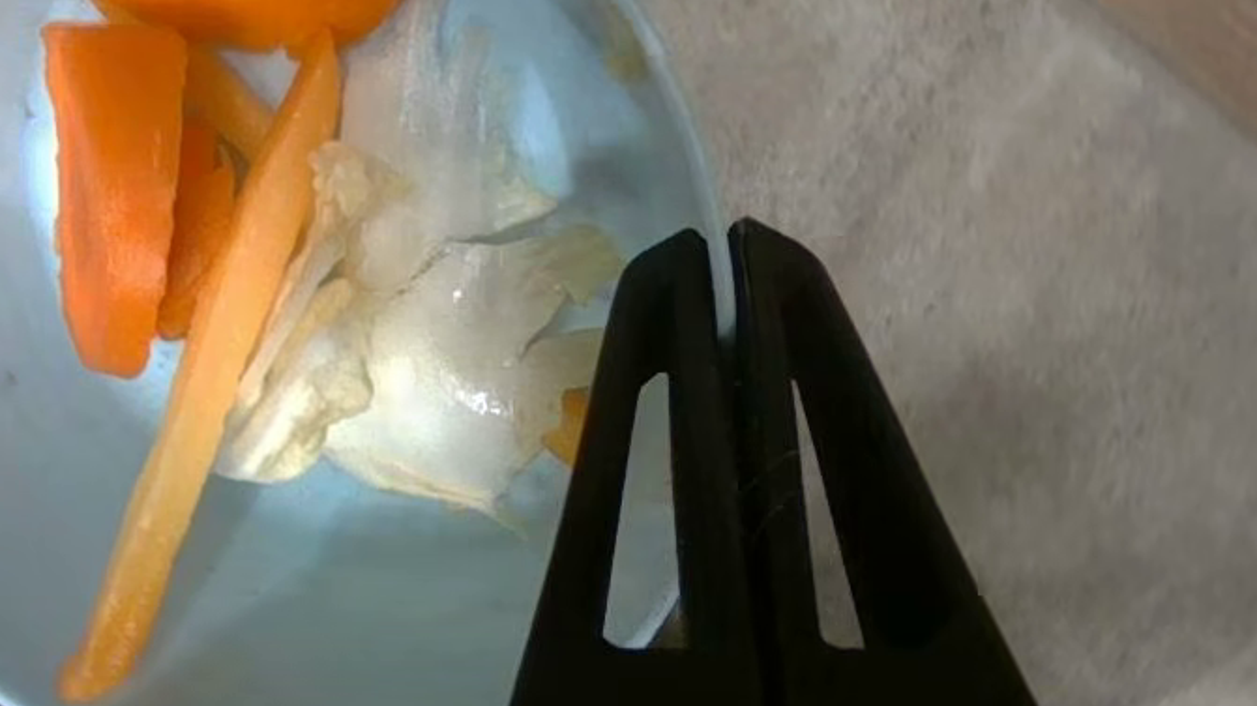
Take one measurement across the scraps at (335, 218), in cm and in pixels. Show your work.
True span ≈ 5.9 cm
Edges: (54, 233), (552, 208)
Span in the image = √((552 − 54)² + (233 − 208)²) = 499 px
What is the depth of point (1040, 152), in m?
0.613
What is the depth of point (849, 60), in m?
0.603
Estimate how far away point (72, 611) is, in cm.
15.0
